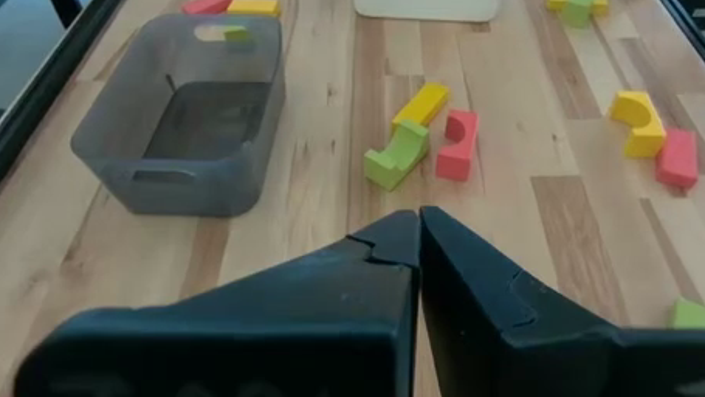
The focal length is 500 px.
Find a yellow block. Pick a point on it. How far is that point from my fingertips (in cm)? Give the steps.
Where the fingertips would meet: at (415, 229), depth ~ 11.0 cm
Yellow block: at (634, 112), depth ~ 48.2 cm
Forward = object depth - fingertip depth = 48.2 - 11.0 = 37.2 cm
Right of the fingertips ~ 24.6 cm
Down from the fingertips ~ -4.8 cm
Straight-line distance = sqrt(forward**2 + right**2 + down**2) = sqrt(37.2**2 + 24.6**2 + (-4.8)**2) = 44.9 cm
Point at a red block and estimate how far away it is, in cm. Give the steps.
Pixel: (454, 154)
Opposite edges: (450, 179), (463, 112)
Span in pixels = sqrt((463 - 450)**2 + (179 - 112)**2) = 68 px
Real span ~ 6.3 cm
Distance = focal length * real span / span in pixels = 500 * 6.3 / 68 = 46.3 cm
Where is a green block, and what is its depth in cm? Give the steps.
Pixel: (389, 163)
Opposite edges: (372, 179), (420, 126)
Span in pixels = sqrt((420 - 372)**2 + (179 - 126)**2) = 72 px
Real span ~ 6.6 cm
Distance = focal length * real span / span in pixels = 500 * 6.6 / 72 = 45.8 cm
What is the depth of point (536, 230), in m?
0.41
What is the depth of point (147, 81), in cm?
49.4
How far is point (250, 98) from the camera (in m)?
0.53
